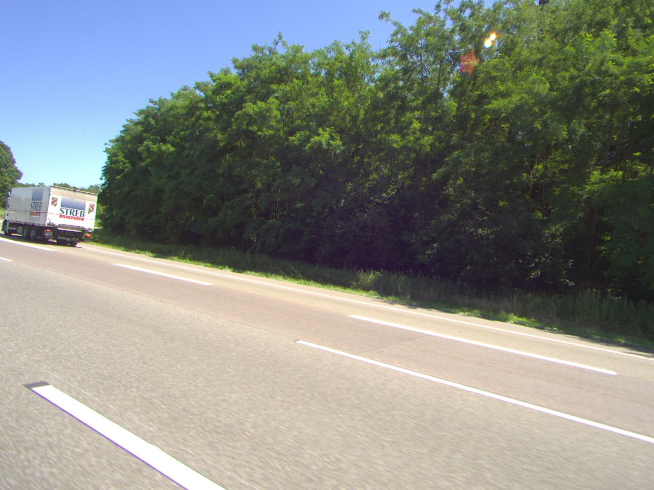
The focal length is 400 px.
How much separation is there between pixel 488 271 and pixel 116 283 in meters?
15.4

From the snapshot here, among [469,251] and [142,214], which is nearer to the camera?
[469,251]

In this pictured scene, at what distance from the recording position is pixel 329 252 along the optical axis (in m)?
24.3

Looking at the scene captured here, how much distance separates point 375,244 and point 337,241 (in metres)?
2.44

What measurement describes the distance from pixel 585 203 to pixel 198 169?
30.2 metres

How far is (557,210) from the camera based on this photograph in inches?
688

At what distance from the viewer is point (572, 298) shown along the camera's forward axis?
62.0 ft

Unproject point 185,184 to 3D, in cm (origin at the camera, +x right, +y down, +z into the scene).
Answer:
(-1145, -475, 3379)

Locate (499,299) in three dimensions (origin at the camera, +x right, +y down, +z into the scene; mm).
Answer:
(7758, 2353, 17596)

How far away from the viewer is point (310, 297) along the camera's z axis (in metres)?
14.6

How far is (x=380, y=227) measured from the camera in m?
22.9

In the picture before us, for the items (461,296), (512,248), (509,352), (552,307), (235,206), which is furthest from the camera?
(235,206)

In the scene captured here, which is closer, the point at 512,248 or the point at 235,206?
the point at 512,248

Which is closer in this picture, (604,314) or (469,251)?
(604,314)

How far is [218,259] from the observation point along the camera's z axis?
2640 cm

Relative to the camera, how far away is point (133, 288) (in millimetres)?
11213

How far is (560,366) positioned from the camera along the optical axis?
7.52 meters

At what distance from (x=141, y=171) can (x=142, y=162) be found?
1953mm

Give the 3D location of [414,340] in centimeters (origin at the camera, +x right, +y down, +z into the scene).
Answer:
(187, 195, 842)

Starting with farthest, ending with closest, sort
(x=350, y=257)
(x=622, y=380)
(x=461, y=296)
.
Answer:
(x=350, y=257) > (x=461, y=296) > (x=622, y=380)

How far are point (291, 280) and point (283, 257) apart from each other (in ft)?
21.6

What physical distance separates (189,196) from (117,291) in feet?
81.6

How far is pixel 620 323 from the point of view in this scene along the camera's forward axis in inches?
561
